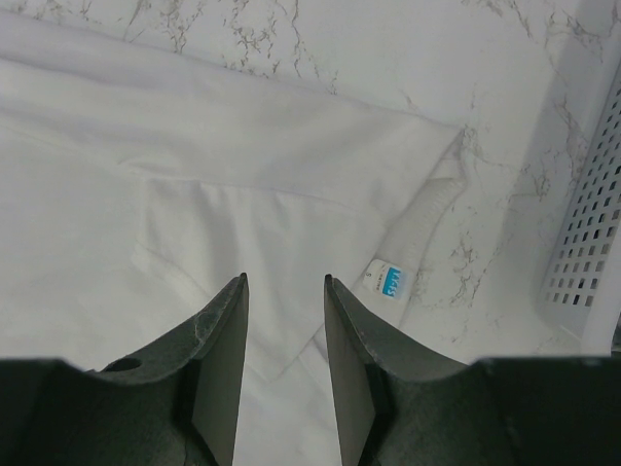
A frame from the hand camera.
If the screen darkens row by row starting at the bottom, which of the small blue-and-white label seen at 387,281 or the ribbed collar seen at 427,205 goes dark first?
The small blue-and-white label
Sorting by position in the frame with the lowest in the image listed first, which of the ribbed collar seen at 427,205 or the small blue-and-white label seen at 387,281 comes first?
The small blue-and-white label
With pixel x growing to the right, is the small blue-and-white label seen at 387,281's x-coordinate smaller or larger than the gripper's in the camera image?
Larger
